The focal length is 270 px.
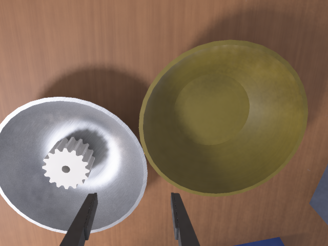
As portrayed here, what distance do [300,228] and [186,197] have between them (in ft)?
0.412

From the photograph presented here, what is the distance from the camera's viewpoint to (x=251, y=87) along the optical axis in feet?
0.715

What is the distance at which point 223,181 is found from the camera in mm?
223

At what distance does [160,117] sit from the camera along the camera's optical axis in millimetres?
217

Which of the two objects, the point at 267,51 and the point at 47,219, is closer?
the point at 267,51

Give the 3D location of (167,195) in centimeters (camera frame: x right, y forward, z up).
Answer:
(0.3, 26.2, -7.2)

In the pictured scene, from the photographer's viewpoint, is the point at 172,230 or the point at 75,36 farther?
the point at 172,230

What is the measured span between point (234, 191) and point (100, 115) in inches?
4.84

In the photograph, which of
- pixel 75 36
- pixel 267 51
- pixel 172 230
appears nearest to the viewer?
pixel 267 51

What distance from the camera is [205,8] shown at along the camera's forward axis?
0.665ft

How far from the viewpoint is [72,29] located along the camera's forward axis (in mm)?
203

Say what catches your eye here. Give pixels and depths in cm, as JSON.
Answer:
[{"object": "bowl", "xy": [36, 140], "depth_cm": 22.7}, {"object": "gear", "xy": [71, 158], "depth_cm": 21.3}]

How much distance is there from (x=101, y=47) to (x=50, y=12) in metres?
0.045

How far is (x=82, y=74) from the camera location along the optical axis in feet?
0.708

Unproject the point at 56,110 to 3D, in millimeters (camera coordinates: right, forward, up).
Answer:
(-87, 210, 11)

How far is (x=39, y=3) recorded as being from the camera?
0.195 meters

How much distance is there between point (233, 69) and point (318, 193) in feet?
0.493

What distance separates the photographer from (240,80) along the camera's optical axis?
0.218 meters
